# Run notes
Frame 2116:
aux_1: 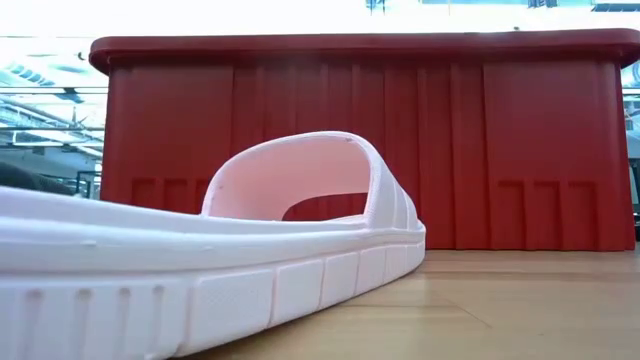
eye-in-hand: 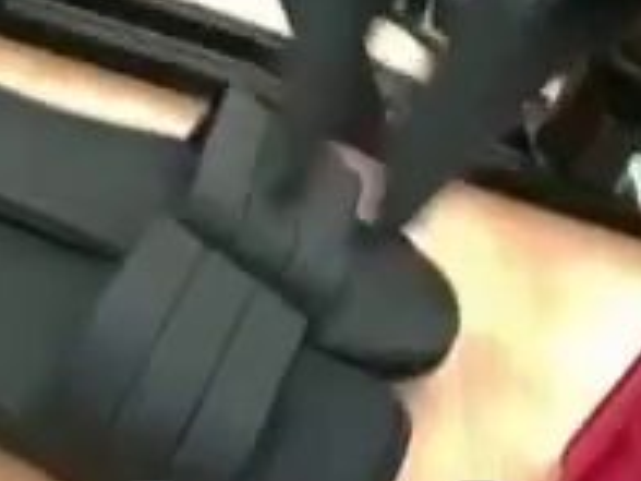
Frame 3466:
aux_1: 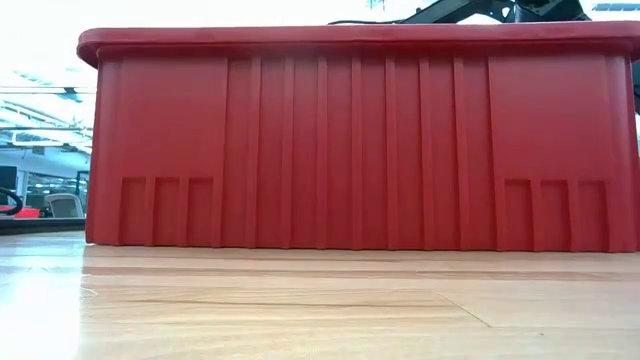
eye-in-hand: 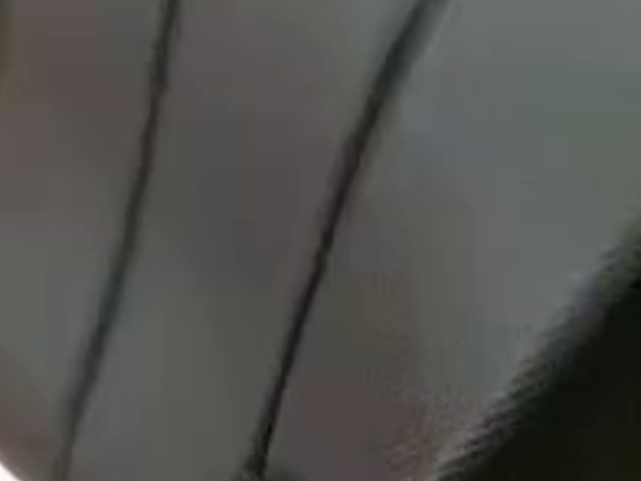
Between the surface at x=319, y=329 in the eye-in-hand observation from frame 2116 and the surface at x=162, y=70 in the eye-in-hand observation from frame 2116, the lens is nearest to the surface at x=319, y=329 in the eye-in-hand observation from frame 2116.
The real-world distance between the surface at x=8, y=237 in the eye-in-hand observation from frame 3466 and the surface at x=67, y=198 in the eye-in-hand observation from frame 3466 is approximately 1.1 centimeters.
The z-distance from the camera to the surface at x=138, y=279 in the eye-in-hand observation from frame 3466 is 12.1 centimeters.
